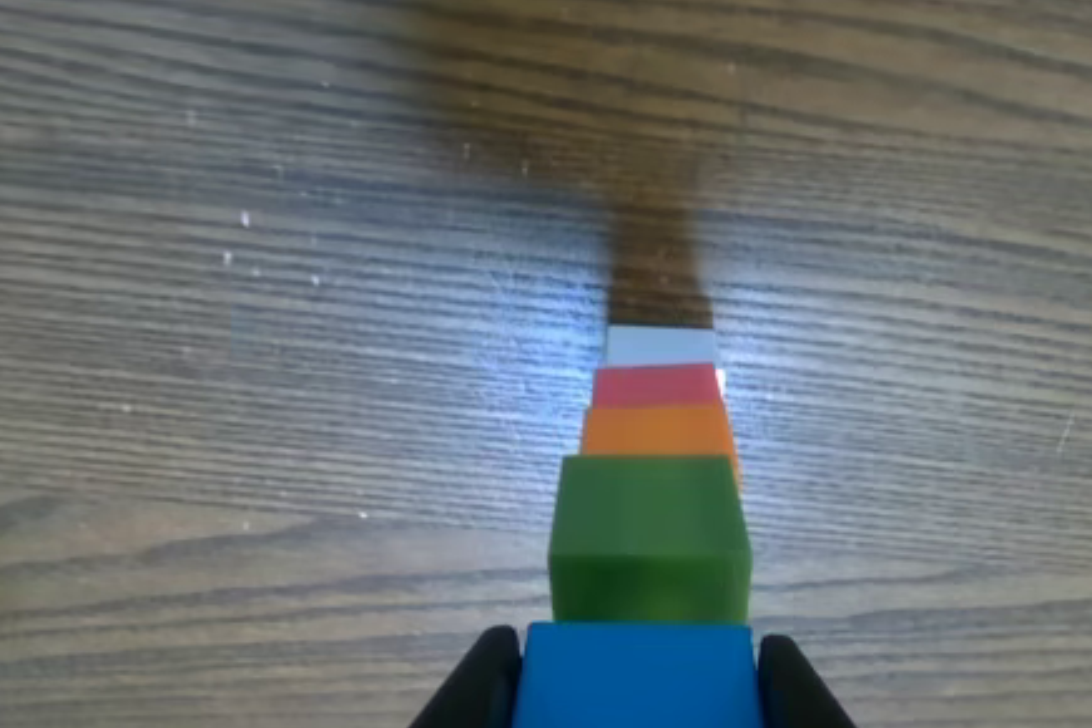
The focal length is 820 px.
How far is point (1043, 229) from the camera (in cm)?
18.8
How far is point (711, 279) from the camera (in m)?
0.194
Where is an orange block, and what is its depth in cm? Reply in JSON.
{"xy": [686, 430], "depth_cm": 14.0}
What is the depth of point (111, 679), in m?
0.248
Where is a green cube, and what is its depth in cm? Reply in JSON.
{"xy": [646, 543], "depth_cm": 11.1}
